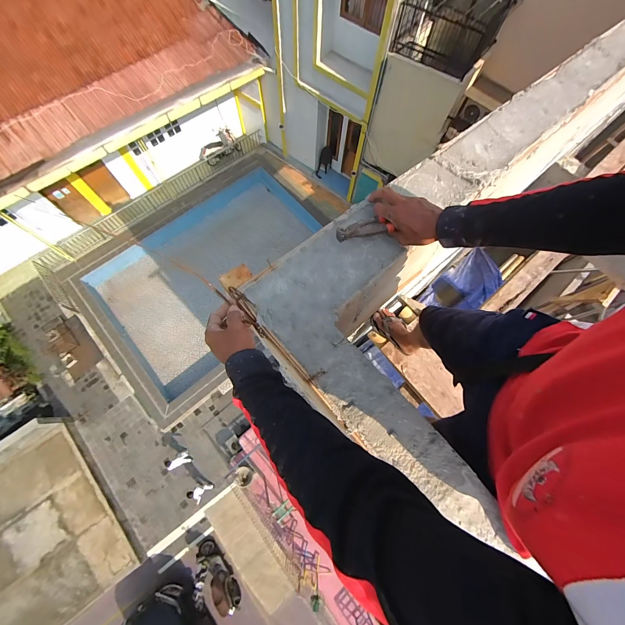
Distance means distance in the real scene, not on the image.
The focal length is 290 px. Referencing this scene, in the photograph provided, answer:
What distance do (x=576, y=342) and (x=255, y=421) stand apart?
38.6cm

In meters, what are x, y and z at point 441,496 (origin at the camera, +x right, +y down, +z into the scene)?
(0.196, 0.281, 0.437)

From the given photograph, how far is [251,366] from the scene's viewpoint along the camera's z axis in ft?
1.357

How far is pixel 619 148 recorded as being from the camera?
181.4 centimetres

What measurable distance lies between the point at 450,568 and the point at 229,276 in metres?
0.489

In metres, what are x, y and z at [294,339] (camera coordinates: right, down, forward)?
(-0.032, 0.048, 0.511)

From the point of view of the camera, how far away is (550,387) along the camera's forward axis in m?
0.304

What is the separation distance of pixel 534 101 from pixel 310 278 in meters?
0.726

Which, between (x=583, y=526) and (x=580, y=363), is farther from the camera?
(x=580, y=363)

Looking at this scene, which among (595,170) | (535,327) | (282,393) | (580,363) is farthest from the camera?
(595,170)

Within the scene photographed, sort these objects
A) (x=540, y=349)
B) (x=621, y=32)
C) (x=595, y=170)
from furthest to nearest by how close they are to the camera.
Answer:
(x=595, y=170) → (x=621, y=32) → (x=540, y=349)

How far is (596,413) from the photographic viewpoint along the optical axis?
221 millimetres

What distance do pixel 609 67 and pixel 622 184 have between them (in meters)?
0.794

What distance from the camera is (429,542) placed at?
8.79 inches

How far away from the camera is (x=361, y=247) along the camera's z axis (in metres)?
0.575

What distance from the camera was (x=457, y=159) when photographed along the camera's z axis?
2.109 feet

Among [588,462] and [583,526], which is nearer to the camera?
[583,526]

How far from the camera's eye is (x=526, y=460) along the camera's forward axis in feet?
0.920

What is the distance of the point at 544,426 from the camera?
0.911ft

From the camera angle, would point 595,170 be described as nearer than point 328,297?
No

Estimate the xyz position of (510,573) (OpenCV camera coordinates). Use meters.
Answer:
(0.135, 0.177, 0.194)

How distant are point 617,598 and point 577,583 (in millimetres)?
18

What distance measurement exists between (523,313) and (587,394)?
1.187 ft
